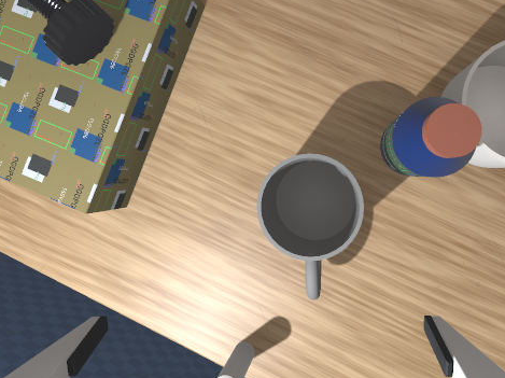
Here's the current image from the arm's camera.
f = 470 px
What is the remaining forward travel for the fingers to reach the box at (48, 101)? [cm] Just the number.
25.1

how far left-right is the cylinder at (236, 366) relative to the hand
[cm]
3.9 left

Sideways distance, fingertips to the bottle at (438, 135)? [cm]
8.7 right

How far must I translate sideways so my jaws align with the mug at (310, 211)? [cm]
2.0 right

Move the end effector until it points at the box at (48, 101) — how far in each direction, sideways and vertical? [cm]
18.9 left, 3.7 up

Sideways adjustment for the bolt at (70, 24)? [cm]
14.7 left

